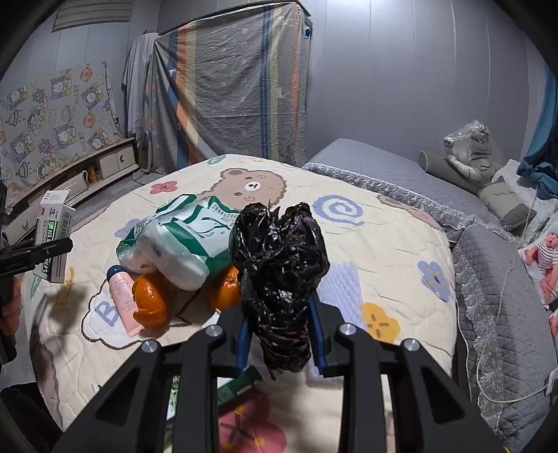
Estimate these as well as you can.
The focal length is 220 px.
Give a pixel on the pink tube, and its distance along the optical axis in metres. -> x=122, y=299, 0.20 m
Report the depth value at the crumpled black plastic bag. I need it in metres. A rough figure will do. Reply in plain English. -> The photo places the crumpled black plastic bag at a depth of 0.11 m.
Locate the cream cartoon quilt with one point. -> x=366, y=244
